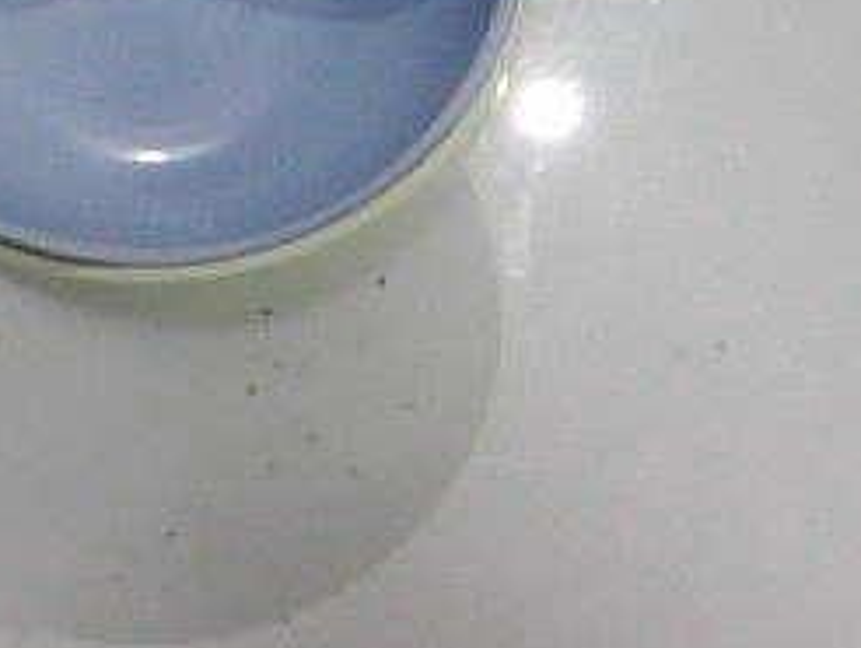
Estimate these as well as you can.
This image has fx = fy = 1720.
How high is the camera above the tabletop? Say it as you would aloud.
Thirty-two centimetres.
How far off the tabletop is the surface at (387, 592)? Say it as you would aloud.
Zero centimetres.
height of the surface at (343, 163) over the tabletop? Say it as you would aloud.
Three centimetres.
